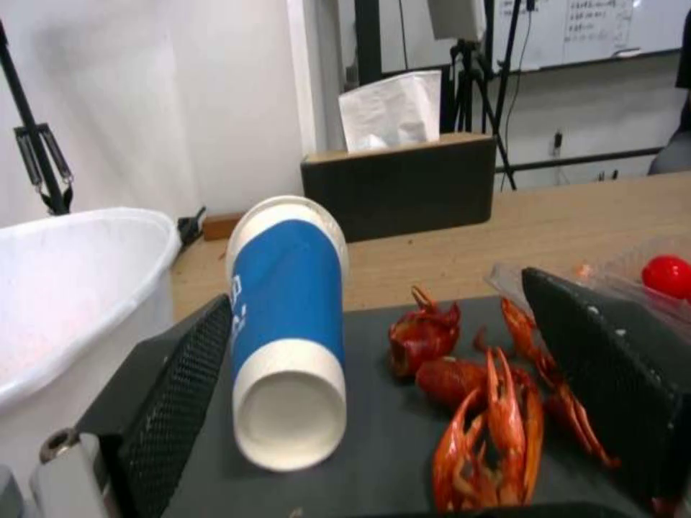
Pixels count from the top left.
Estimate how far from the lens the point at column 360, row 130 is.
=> 43.1 centimetres
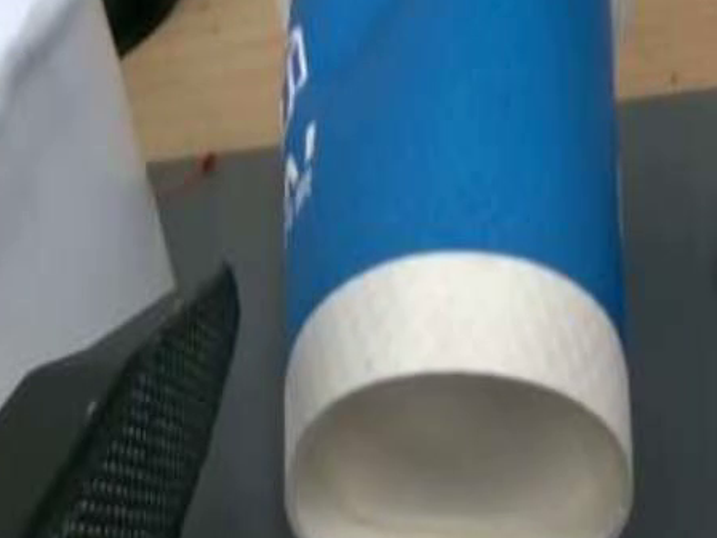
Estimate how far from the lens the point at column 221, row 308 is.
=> 11.5 centimetres
